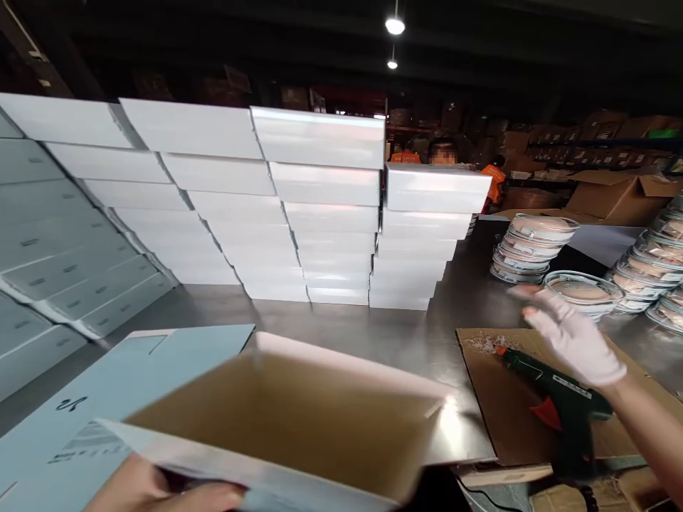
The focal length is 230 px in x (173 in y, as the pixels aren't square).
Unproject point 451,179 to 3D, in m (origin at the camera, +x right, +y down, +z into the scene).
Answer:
(0.139, -0.134, 0.266)

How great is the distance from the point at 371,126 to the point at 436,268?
0.302 metres

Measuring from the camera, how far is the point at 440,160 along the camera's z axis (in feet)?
3.887

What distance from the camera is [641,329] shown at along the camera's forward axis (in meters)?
0.380

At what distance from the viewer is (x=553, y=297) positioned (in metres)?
0.199

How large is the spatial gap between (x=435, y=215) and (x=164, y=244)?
59.4 centimetres

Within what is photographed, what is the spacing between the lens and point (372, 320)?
0.558m

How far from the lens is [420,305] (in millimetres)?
498

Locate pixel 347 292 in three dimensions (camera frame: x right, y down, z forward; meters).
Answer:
(0.018, 0.113, 0.547)

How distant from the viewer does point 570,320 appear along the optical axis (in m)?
0.179

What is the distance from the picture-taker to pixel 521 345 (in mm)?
358

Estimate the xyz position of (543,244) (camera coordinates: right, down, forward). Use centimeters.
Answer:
(52.4, -4.4, 46.9)

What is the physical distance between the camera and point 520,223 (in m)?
0.483

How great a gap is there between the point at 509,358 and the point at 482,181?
0.391 metres

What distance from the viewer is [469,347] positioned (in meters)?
0.380
